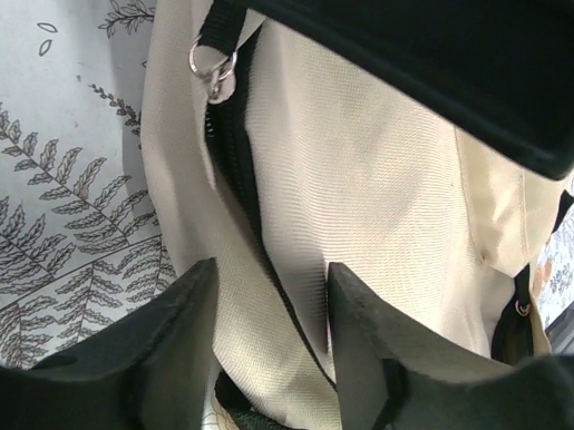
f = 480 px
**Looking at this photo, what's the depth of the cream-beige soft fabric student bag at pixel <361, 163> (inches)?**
7.9 in.

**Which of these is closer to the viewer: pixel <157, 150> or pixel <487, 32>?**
Pixel <487, 32>.

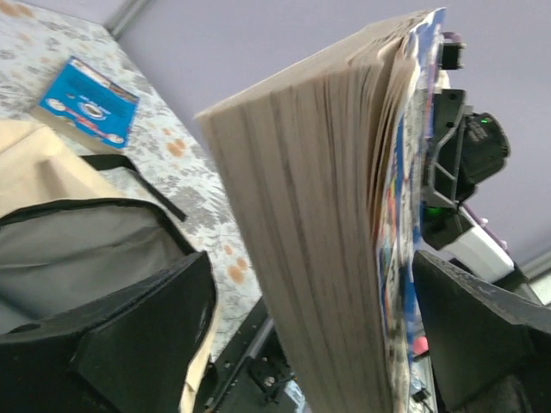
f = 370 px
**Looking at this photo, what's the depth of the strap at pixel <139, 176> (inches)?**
26.3 in.

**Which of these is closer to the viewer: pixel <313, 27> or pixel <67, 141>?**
Pixel <67, 141>.

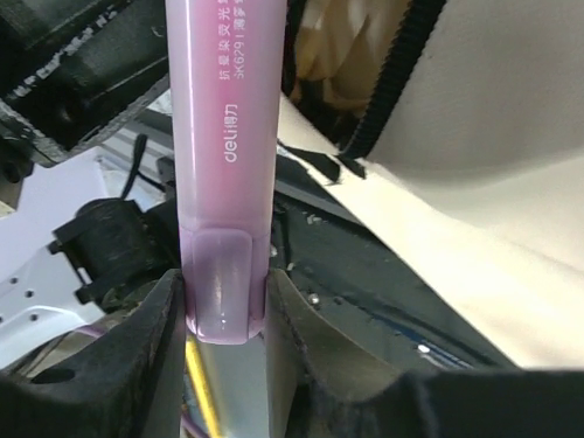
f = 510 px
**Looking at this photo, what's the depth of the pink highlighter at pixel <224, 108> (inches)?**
4.1 in.

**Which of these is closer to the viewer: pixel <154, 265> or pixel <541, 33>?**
Pixel <541, 33>.

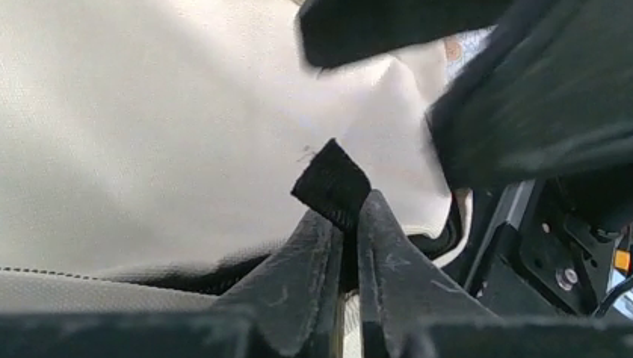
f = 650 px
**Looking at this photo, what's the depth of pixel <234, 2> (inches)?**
10.0 in.

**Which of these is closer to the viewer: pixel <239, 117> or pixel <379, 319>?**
Pixel <379, 319>.

